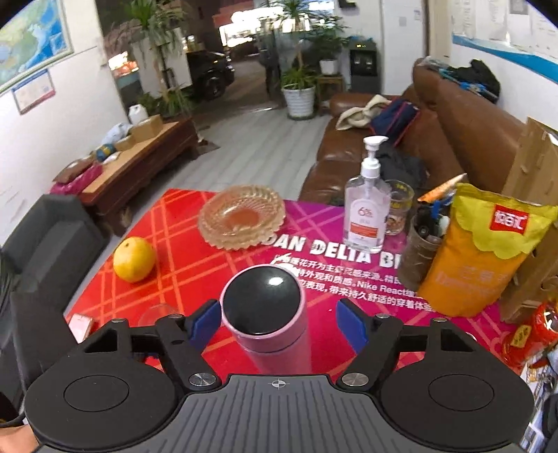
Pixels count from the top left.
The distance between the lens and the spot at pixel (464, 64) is 112.1 centimeters.
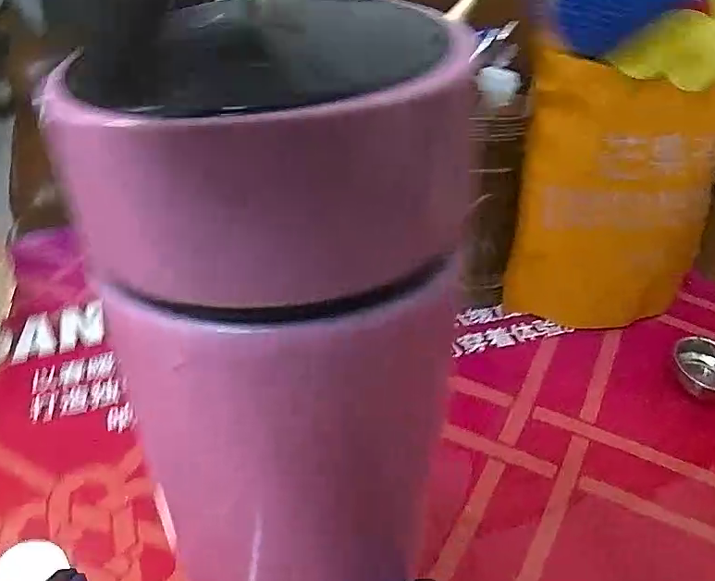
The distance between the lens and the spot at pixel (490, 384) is 36.8 centimeters.
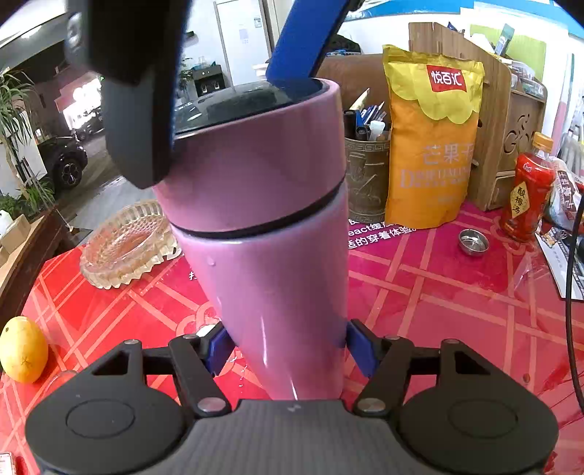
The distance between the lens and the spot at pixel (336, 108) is 6.0 centimeters.
